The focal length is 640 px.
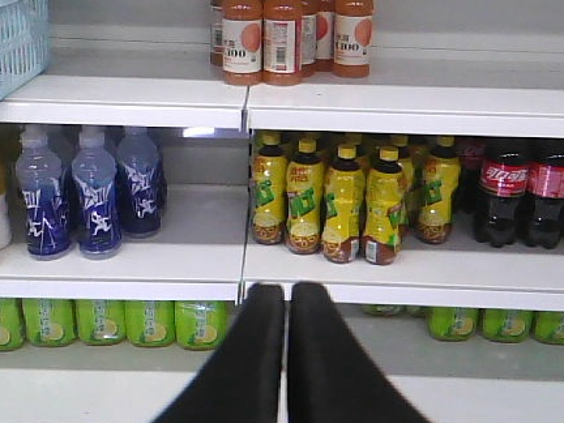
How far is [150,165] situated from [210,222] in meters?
0.17

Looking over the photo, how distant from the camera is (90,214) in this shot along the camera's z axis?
1072 millimetres

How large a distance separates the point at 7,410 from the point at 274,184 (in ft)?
1.96

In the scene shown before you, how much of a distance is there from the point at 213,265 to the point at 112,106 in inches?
12.86

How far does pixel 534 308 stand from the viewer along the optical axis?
1064 mm

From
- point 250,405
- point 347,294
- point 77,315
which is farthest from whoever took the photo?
point 77,315

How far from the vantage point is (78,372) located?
48.32 inches

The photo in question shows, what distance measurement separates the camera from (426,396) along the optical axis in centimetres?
119.2

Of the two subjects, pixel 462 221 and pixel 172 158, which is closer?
pixel 462 221

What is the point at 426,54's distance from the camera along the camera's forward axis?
1.22 meters

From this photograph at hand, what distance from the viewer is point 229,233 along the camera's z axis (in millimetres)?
1197

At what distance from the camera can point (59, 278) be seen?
1054mm

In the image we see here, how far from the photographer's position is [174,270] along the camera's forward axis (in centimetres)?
108.2

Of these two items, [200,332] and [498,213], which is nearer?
[498,213]

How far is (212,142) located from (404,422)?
1.27 metres

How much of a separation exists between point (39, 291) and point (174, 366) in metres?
0.32

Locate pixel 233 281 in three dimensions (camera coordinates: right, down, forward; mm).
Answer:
(-80, 113, 1061)

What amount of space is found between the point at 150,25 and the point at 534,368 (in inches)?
38.63

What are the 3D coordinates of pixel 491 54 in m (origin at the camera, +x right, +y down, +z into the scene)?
(0.399, -0.300, 1.216)

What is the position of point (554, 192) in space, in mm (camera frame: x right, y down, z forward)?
(469, -33, 1117)

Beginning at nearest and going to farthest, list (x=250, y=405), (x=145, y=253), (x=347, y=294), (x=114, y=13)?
(x=250, y=405)
(x=347, y=294)
(x=145, y=253)
(x=114, y=13)

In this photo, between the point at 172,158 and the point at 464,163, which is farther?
the point at 172,158

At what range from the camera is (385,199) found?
1048 millimetres
